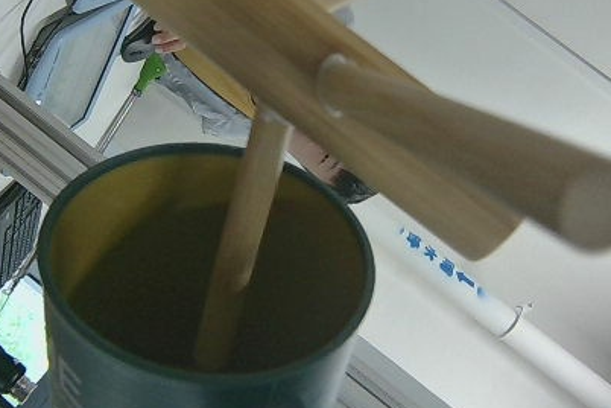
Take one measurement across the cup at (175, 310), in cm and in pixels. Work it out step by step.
Physical span ≈ 6.8 cm
Edges: (46, 310), (365, 310)
Apparent span = 365 - 46 = 319 px
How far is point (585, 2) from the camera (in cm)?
223.5
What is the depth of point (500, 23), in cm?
237.6
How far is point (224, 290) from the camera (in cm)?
17.7
